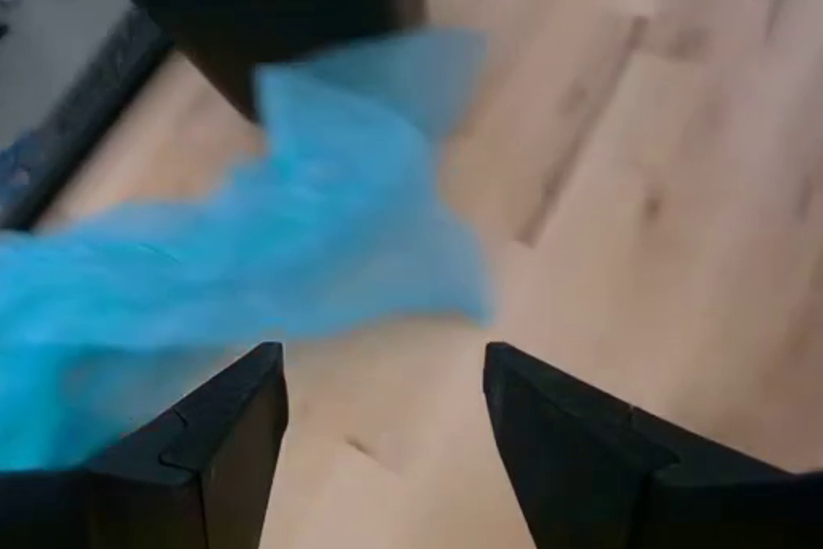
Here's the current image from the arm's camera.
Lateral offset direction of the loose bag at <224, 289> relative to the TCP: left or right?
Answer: left
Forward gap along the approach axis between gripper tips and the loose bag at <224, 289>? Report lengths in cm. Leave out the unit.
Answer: 14.0
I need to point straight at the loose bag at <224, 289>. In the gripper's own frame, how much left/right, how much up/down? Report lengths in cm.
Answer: left 6.8 / down 3.7
